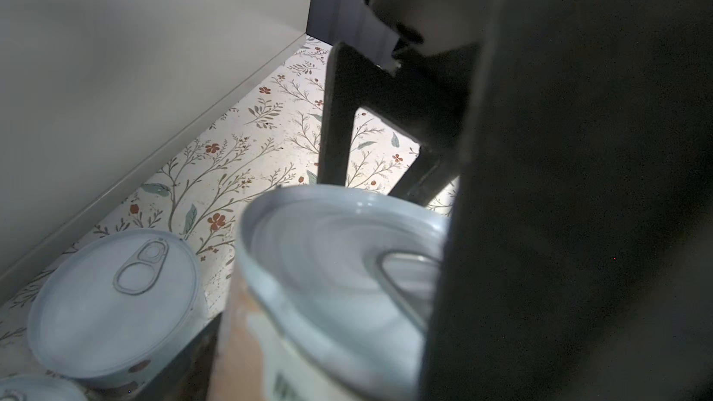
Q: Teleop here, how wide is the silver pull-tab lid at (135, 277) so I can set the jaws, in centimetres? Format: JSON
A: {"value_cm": 2.2}
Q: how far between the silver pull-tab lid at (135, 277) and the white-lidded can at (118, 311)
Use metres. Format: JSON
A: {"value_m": 0.018}
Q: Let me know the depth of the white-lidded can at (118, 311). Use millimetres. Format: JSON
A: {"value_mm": 155}
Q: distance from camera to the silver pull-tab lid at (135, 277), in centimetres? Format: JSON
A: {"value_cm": 16.8}
